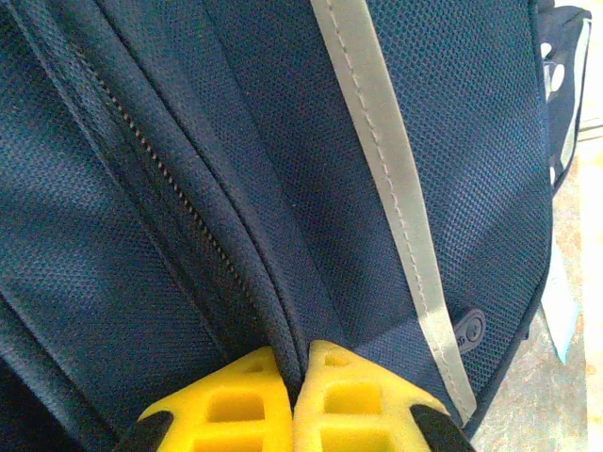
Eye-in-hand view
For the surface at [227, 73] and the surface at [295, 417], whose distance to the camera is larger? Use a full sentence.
Of the surface at [227, 73] and the surface at [295, 417], the one farther from the camera is the surface at [227, 73].
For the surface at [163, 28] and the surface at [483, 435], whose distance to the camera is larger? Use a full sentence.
Of the surface at [163, 28] and the surface at [483, 435], the one farther from the camera is the surface at [483, 435].
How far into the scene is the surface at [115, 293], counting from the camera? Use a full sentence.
The surface at [115, 293] is at a depth of 3.3 in.
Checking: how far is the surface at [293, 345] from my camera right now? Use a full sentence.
The estimated depth of the surface at [293, 345] from the camera is 2.9 in.
